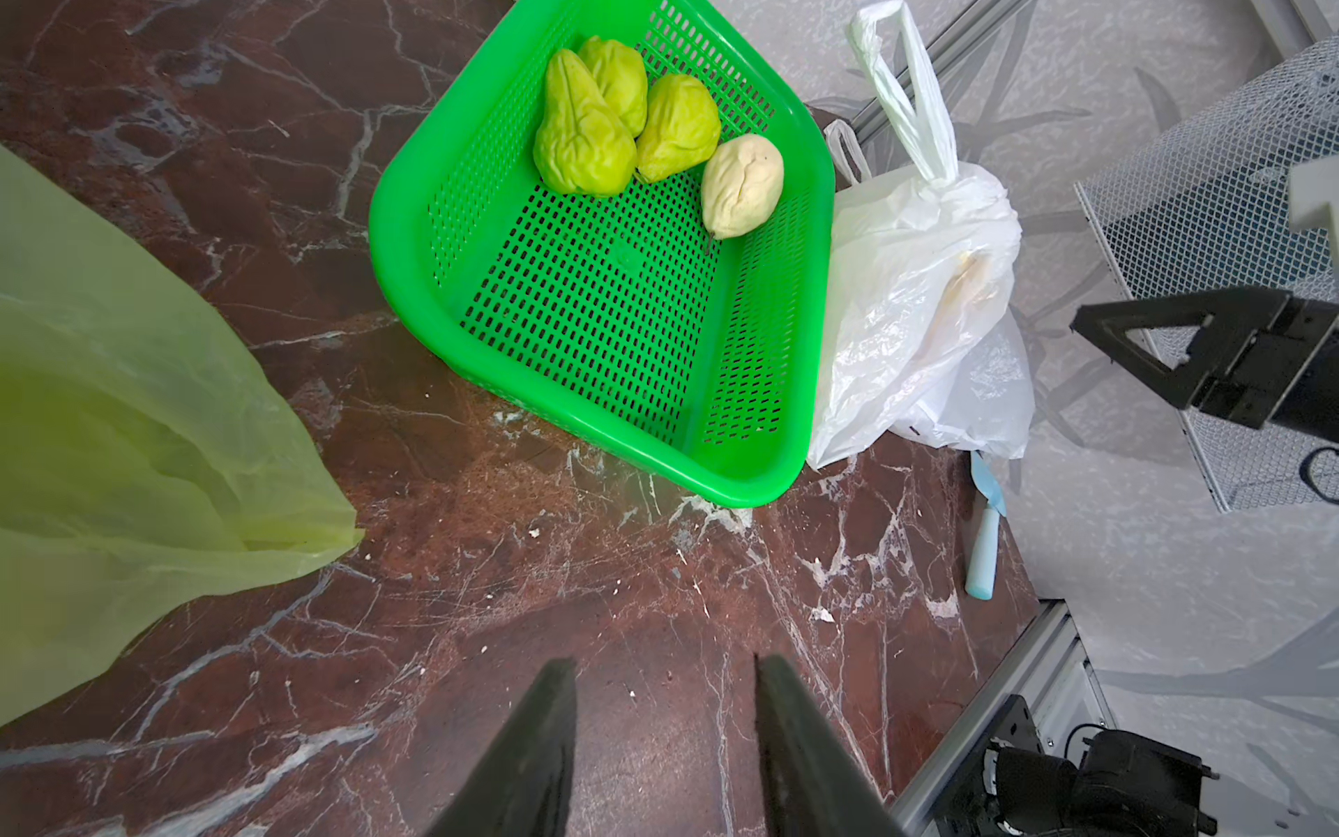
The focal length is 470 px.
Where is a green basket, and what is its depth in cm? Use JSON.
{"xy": [648, 333], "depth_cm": 38.1}
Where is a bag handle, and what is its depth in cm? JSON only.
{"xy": [923, 123], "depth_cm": 31.4}
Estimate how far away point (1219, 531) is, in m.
0.54
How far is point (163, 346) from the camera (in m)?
0.15
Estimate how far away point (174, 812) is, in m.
0.19
